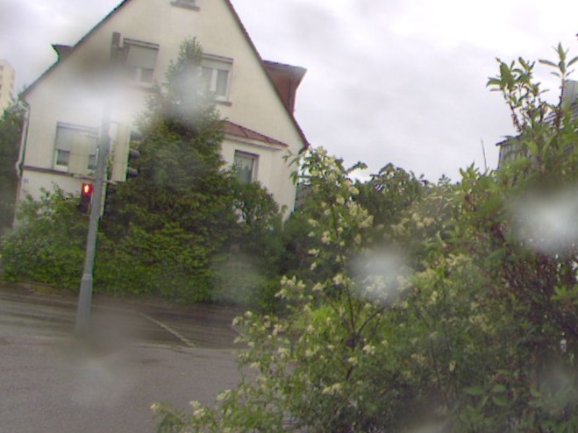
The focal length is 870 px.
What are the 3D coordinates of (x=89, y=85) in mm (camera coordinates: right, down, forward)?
(-5907, -3781, 28617)

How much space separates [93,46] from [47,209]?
500cm

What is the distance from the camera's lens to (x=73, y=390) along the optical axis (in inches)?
322

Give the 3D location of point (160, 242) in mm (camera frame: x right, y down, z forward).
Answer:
(-3463, 732, 25346)

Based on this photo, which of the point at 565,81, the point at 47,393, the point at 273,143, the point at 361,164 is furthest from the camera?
the point at 361,164

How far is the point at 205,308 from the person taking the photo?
2560 centimetres

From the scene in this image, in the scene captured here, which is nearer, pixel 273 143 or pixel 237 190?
pixel 237 190

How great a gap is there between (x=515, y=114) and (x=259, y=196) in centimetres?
2387

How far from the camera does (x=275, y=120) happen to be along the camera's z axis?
95.6 ft

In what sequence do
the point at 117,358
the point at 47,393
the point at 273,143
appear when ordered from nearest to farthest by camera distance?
the point at 47,393 → the point at 117,358 → the point at 273,143

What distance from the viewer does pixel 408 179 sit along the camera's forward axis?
39.9m

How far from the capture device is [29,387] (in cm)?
816

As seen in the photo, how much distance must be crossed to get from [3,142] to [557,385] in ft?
106

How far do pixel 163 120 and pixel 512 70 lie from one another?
23.9 m

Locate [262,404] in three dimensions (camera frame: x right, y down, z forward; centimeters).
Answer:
(-23, 169, 819)

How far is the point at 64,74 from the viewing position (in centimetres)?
2857

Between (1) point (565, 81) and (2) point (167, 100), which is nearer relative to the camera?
(1) point (565, 81)

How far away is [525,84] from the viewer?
240 cm

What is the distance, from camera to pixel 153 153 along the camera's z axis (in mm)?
25734

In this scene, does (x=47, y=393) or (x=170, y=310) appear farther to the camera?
(x=170, y=310)

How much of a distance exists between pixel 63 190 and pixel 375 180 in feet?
50.5

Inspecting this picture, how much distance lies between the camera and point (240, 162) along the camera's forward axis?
89.2 ft

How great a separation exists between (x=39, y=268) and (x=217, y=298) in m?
4.73
